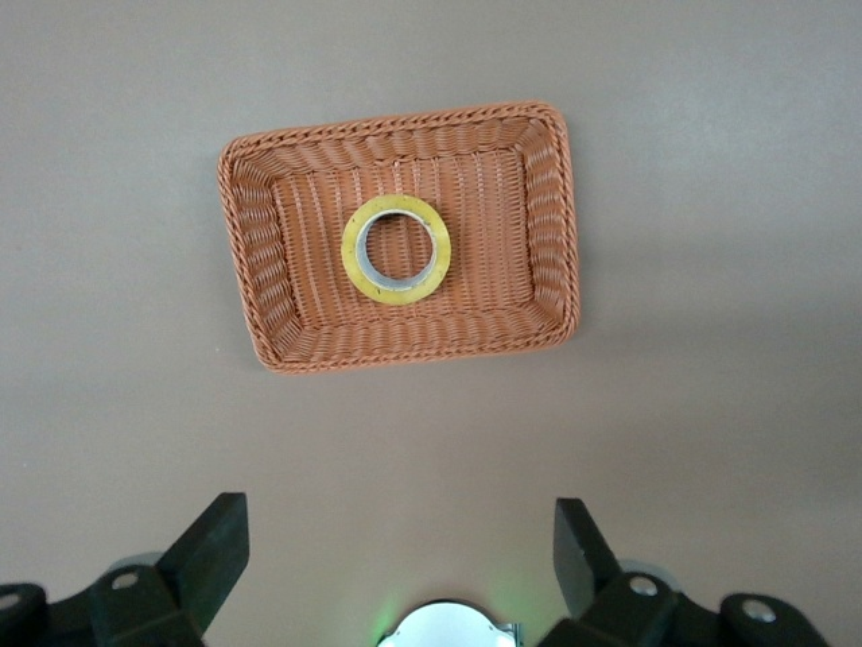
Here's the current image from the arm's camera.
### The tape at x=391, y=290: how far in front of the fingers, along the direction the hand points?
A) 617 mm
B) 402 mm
B) 402 mm

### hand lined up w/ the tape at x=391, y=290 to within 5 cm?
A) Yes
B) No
B) No

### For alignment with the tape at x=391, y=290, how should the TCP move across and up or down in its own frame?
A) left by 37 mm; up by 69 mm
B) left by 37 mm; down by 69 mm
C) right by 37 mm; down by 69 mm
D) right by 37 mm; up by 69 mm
A) left by 37 mm; up by 69 mm

